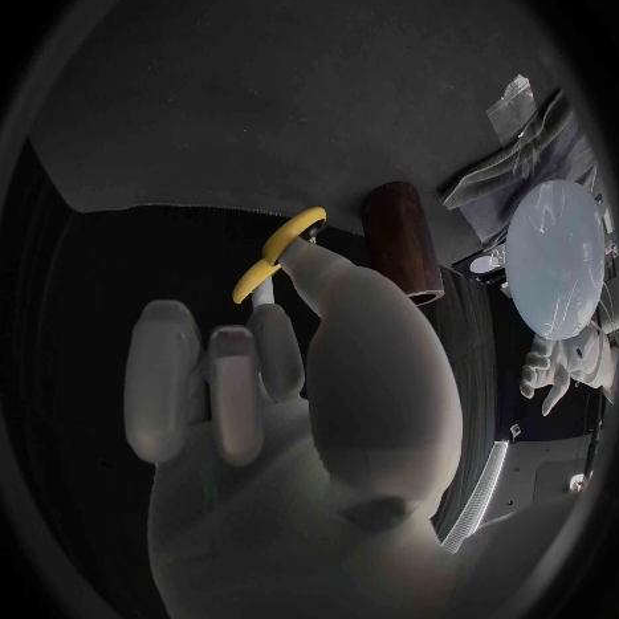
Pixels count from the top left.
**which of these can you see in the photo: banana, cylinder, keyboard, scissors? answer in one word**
cylinder

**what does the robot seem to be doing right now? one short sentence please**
it seems to be gripping a yellow, rounded object between its fingers.

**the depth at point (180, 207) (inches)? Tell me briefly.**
6.7 inches from the camera.

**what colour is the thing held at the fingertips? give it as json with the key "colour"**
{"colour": "yellow"}

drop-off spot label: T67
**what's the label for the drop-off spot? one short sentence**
the drop-off spot is labelled T67.

